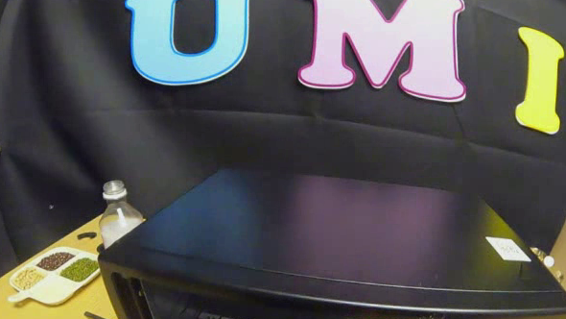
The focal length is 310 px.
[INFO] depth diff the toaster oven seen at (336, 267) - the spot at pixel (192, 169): -53.1 centimeters
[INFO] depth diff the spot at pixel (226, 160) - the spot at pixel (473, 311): 56.5 centimeters
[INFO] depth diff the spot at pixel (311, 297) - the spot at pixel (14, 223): -49.4 centimeters
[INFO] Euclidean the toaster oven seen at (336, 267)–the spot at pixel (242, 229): 7.9 centimeters
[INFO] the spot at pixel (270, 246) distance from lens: 19.8 centimeters
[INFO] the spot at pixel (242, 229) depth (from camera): 22.1 centimeters
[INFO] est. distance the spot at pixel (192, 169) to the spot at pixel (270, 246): 54.7 centimeters
